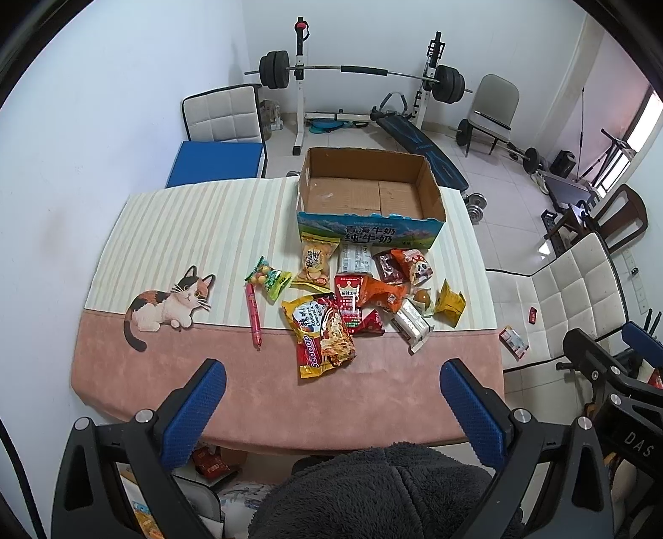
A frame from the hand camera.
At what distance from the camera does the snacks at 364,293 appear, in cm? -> Approximately 55.3 cm.
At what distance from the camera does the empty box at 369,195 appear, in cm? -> Approximately 70.6 cm.
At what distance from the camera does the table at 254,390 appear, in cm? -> Approximately 46.6 cm.
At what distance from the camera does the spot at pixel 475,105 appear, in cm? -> Approximately 172.5 cm.
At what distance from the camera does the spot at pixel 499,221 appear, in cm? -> Approximately 165.4 cm.
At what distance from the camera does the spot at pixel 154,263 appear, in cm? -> Approximately 60.9 cm.
